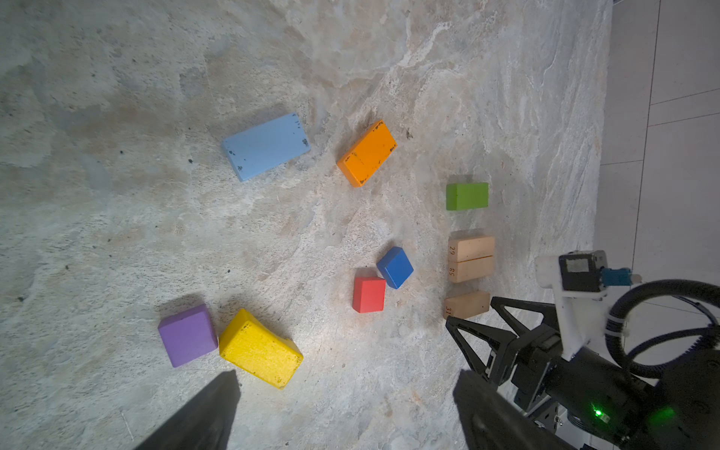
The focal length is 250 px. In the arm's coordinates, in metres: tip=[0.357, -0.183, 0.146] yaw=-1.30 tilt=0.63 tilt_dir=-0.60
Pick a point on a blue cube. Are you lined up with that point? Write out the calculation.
Blue cube: pixel (393, 266)
Going straight down, the gripper lands at: (264, 293)
Offset right in the image: about 0.127 m
Offset up in the image: about 0.012 m
Image right, in the arm's axes = (cos(yaw), sin(yaw)) = (cos(-1.30), sin(-1.30)) = (0.267, -0.964)
Image up, in the arm's axes = (-sin(yaw), cos(yaw)) = (0.964, 0.267)
Move = offset right * image right + offset up * image up = 0.127 * (0.267, -0.964) + 0.012 * (0.964, 0.267) = (0.045, -0.119) m
Target = tip + move = (0.357, -0.183) + (0.045, -0.119) = (0.402, -0.302) m
Length of the move = sqrt(0.045^2 + (-0.119)^2) = 0.127 m
Lined up (within 0.02 m)? 0.127 >= 0.02, so no
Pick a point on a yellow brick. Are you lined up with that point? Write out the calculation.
Yellow brick: pixel (266, 355)
Going straight down, the gripper lands at: (264, 293)
Offset right in the image: about -0.005 m
Offset up in the image: about -0.038 m
Image right, in the arm's axes = (cos(yaw), sin(yaw)) = (cos(-1.30), sin(-1.30)) = (0.267, -0.964)
Image up, in the arm's axes = (-sin(yaw), cos(yaw)) = (0.964, 0.267)
Move = offset right * image right + offset up * image up = -0.005 * (0.267, -0.964) + (-0.038) * (0.964, 0.267) = (-0.038, -0.005) m
Target = tip + move = (0.357, -0.183) + (-0.038, -0.005) = (0.319, -0.188) m
Length of the move = sqrt((-0.038)^2 + (-0.005)^2) = 0.038 m
Lined up (within 0.02 m)? 0.038 >= 0.02, so no
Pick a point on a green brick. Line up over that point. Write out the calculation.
Green brick: pixel (466, 195)
Going straight down, the gripper lands at: (264, 293)
Offset right in the image: about 0.235 m
Offset up in the image: about 0.084 m
Image right, in the arm's axes = (cos(yaw), sin(yaw)) = (cos(-1.30), sin(-1.30)) = (0.267, -0.964)
Image up, in the arm's axes = (-sin(yaw), cos(yaw)) = (0.964, 0.267)
Move = offset right * image right + offset up * image up = 0.235 * (0.267, -0.964) + 0.084 * (0.964, 0.267) = (0.144, -0.204) m
Target = tip + move = (0.357, -0.183) + (0.144, -0.204) = (0.501, -0.387) m
Length of the move = sqrt(0.144^2 + (-0.204)^2) = 0.250 m
Lined up before moving (within 0.02 m)? 0.250 >= 0.02, so no
